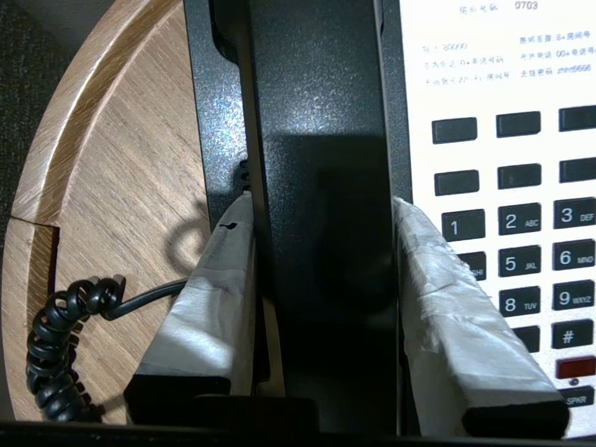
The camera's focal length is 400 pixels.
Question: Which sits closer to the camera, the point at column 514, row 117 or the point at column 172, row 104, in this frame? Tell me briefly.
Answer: The point at column 514, row 117 is closer.

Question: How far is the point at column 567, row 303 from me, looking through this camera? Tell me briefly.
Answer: About 14.7 cm.

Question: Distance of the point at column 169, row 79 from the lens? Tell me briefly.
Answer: Its depth is about 18.0 cm.

